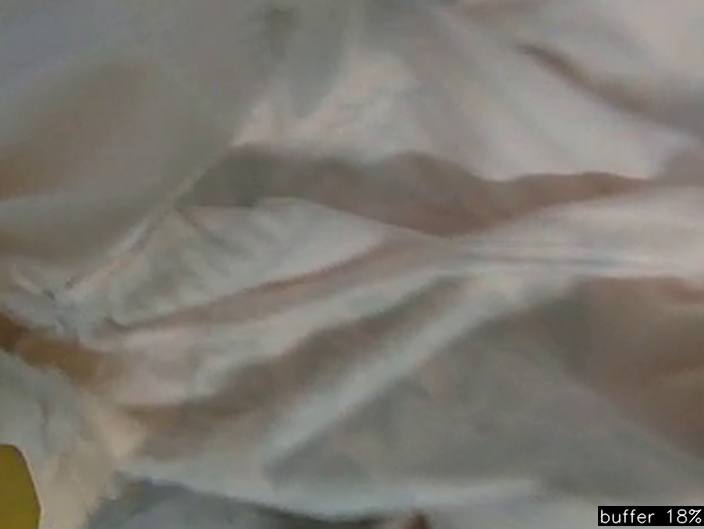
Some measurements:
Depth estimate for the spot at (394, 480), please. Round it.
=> roughly 16 cm
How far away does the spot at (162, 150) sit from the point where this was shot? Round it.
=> roughly 16 cm
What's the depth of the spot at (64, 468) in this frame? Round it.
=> roughly 17 cm
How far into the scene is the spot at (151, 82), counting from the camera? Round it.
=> roughly 16 cm
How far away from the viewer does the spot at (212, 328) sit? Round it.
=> roughly 17 cm
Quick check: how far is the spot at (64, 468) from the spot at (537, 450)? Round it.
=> roughly 8 cm
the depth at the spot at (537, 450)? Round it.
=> roughly 16 cm
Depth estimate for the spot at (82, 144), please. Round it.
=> roughly 16 cm
